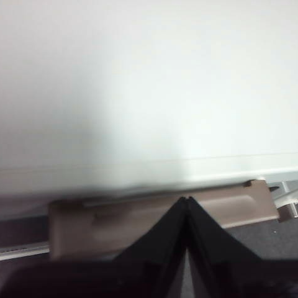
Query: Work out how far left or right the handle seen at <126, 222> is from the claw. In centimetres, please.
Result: left: 3.2 centimetres
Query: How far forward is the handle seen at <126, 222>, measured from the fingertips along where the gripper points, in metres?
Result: 0.019 metres
